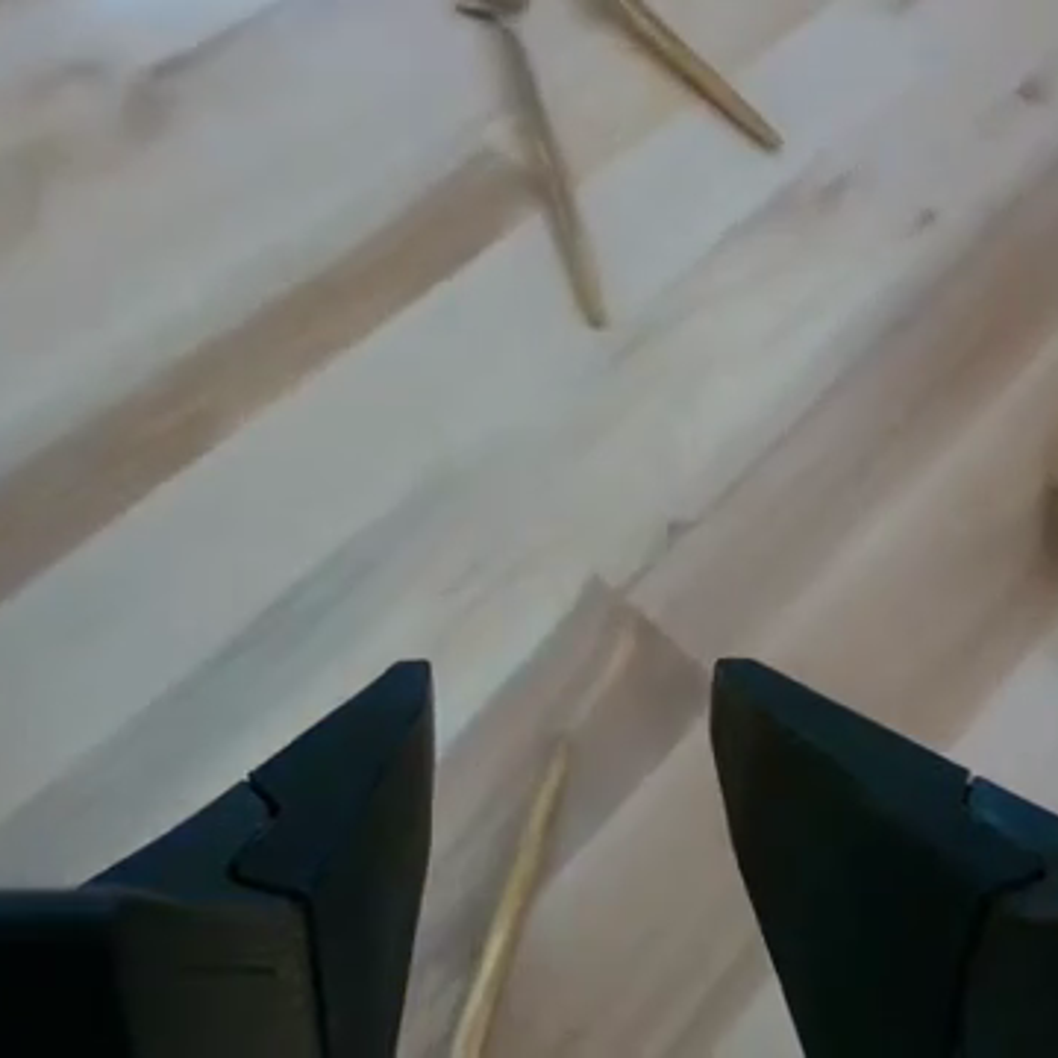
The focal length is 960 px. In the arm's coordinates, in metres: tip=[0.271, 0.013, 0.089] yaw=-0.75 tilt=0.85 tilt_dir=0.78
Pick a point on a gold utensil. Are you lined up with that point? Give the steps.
Gold utensil: at (509, 897)
Spot straight below the gripper: (520, 860)
Gap right in the image ≈ -0.002 m
Gap up in the image ≈ -0.008 m
Image right, in the arm's axes = (cos(yaw), sin(yaw)) = (cos(-0.75), sin(-0.75)) = (0.732, -0.682)
Image up, in the arm's axes = (-sin(yaw), cos(yaw)) = (0.682, 0.732)
Move = gap right * image right + gap up * image up = -0.002 * (0.732, -0.682) + (-0.008) * (0.682, 0.732) = (-0.007, -0.004) m
New position = tip + move = (0.271, 0.013) + (-0.007, -0.004) = (0.264, 0.009) m
Length of the move = sqrt((-0.007)^2 + (-0.004)^2) = 0.008 m
Lined up (within 0.02 m)? 0.008 < 0.02, so yes
